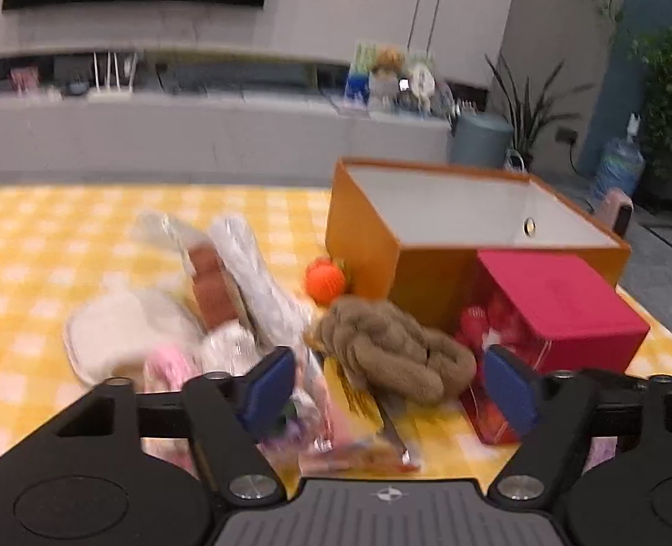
Input: What is the Euclidean distance between the orange box at (387, 259) and the point at (343, 202)? Reply in plain English.
Output: Somewhere around 142 millimeters.
Input: Say which is more distant from the camera: the orange box at (387, 259) or the point at (654, 168). Reply in plain English.
Output: The point at (654, 168) is the more distant one.
Input: Find the distance between the point at (410, 226) and the camera. Reply in plain English.
Output: 604 millimeters or so.
